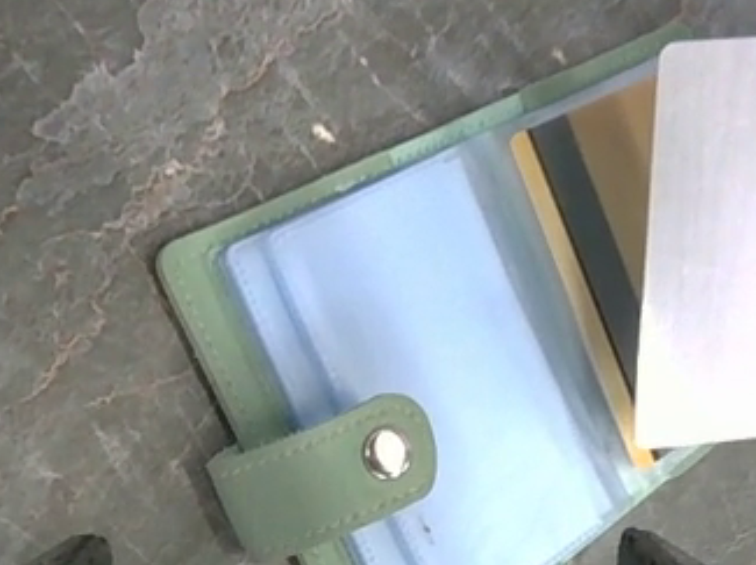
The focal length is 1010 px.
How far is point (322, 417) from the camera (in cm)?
20.3
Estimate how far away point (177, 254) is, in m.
0.20
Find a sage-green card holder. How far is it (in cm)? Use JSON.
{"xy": [429, 470], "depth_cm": 19.6}
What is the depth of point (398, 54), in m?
0.23
